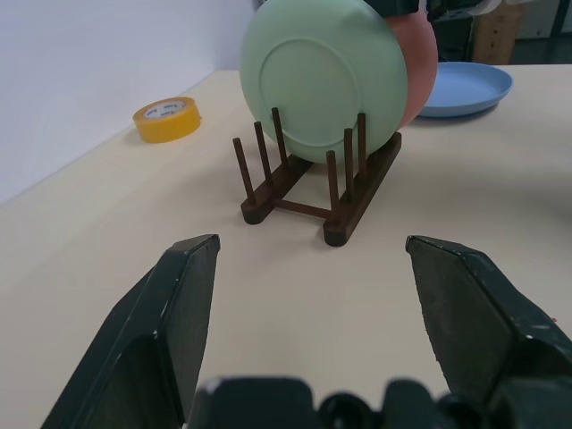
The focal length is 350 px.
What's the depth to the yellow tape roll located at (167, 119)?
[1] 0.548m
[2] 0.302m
[1] 0.548m

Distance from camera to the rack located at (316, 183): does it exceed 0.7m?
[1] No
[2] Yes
[1] No

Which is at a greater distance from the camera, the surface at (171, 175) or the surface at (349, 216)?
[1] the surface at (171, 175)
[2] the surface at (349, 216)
[1] the surface at (171, 175)

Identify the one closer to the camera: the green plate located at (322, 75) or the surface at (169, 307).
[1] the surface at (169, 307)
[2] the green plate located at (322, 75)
[1] the surface at (169, 307)

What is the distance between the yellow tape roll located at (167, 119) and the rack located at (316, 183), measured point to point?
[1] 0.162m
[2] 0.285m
[2] 0.285m

